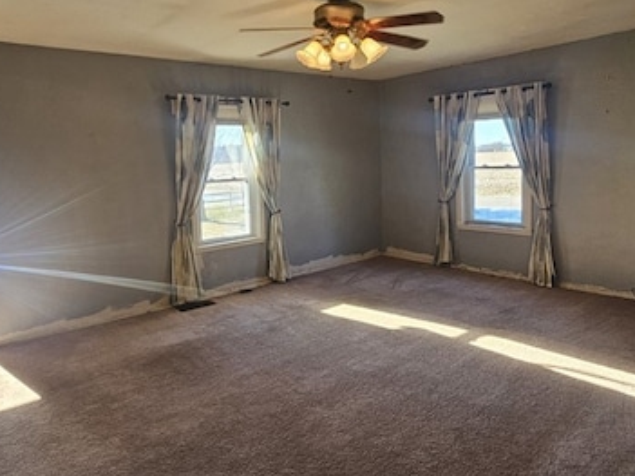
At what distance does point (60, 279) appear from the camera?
4.40 m

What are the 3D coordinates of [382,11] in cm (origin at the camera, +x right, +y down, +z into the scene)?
(45, -160, 351)

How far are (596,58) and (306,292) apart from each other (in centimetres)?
365

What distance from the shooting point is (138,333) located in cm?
433

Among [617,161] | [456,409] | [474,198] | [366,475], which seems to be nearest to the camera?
[366,475]

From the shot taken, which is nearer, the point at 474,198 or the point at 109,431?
the point at 109,431

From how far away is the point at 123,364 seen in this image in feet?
12.1

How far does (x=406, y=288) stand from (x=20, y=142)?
3.97 metres

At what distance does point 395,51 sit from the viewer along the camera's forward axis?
4849mm

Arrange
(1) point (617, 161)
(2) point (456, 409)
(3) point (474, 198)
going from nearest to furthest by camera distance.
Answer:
1. (2) point (456, 409)
2. (1) point (617, 161)
3. (3) point (474, 198)

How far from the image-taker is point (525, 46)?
502cm

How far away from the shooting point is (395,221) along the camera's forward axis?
278 inches

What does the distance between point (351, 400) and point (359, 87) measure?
4.69 m

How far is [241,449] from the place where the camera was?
2613mm

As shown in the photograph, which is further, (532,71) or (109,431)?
(532,71)

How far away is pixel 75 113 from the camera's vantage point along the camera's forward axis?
4.33 m

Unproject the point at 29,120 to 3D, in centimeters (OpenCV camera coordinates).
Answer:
(-244, -100, 409)

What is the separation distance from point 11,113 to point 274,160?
270 cm

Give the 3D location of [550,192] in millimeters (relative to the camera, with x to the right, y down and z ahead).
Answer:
(2396, -480, 5335)

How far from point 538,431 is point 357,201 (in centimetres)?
445

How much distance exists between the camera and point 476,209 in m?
6.13

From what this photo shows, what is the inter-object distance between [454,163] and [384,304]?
212cm

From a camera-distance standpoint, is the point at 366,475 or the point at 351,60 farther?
the point at 351,60
